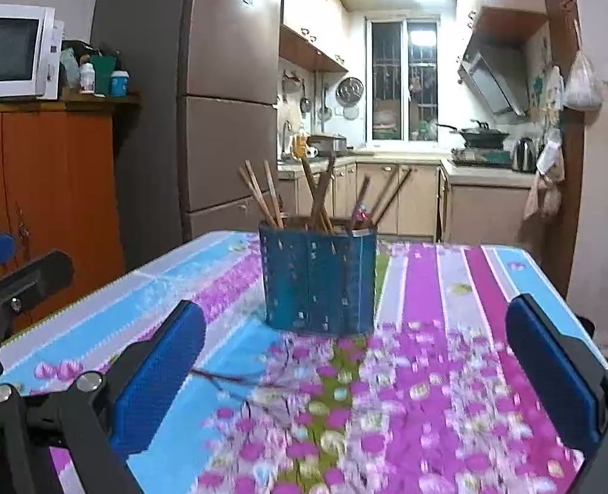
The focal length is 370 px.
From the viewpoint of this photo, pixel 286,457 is 0.272 m away.
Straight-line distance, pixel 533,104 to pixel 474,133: 0.445 m.
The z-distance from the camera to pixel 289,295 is 0.459 m.
